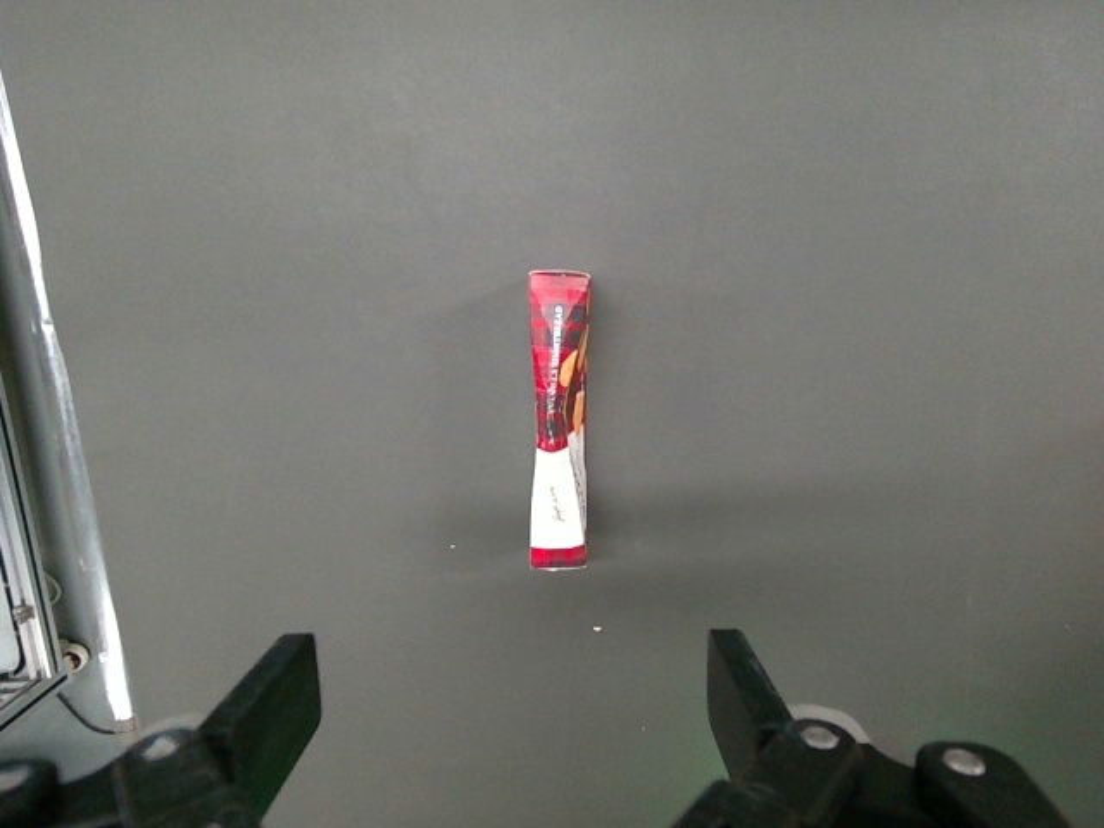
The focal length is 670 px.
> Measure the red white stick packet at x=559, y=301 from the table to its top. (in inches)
about 4.3 inches
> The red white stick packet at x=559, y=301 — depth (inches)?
about 17.7 inches
